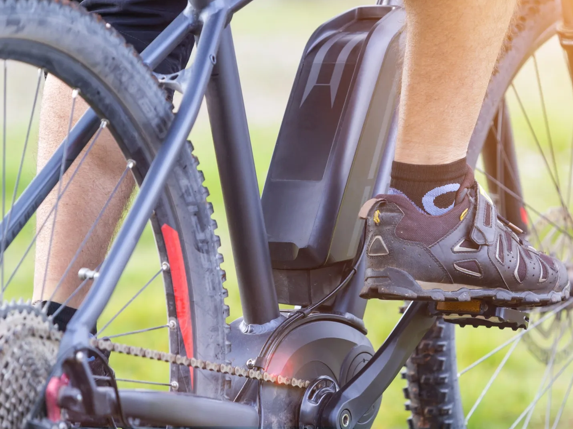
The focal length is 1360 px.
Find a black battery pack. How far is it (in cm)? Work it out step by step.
Pixel: (331, 148)
Endpoints: (291, 303), (368, 8)
Apparent size = √((368 − 291)² + (303 − 8)²) = 305 px
Actual size ≈ 40.1 cm
Distance = focal length × actual size / apparent size = 1360 × 40.1 / 305 = 178.8 cm
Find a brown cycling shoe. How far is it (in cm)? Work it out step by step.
Pixel: (455, 255)
Endpoints: (366, 237), (566, 278)
Apparent size = √((566 − 366)² + (278 − 237)²) = 204 px
Actual size ≈ 24.7 cm
Distance = focal length × actual size / apparent size = 1360 × 24.7 / 204 = 164.7 cm
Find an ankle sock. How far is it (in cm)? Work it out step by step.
Pixel: (429, 183)
Endpoints: (391, 183), (461, 184)
Apparent size = √((461 − 391)² + (184 − 183)²) = 70 px
Actual size ≈ 8.4 cm
Distance = focal length × actual size / apparent size = 1360 × 8.4 / 70 = 163.2 cm
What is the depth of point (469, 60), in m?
1.59
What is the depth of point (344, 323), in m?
1.75
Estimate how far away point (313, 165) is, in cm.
178.3
